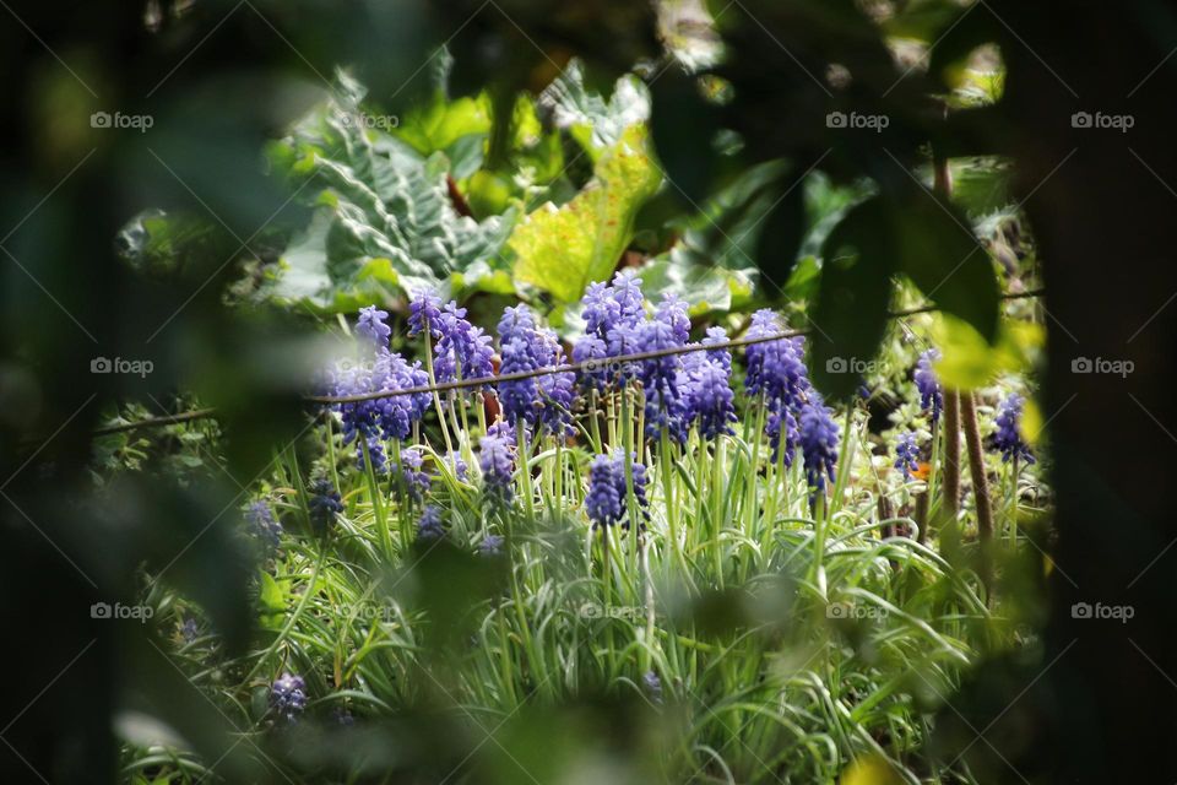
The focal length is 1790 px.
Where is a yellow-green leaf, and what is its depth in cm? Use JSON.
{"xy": [587, 222], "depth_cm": 111.5}
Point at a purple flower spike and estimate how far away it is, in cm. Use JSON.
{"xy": [533, 389], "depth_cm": 77.1}
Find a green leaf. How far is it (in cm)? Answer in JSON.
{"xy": [383, 210], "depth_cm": 127.2}
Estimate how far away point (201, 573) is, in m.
0.370
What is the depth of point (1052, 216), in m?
0.398
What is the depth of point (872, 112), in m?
0.389
